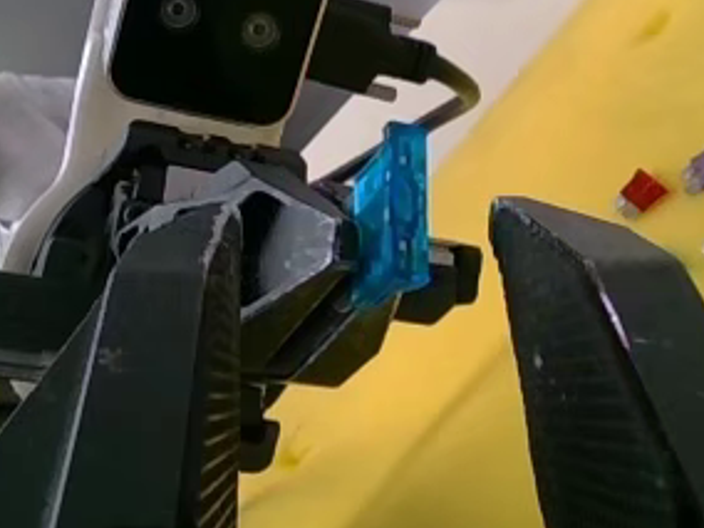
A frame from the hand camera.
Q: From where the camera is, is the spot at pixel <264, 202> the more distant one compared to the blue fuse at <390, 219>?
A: yes
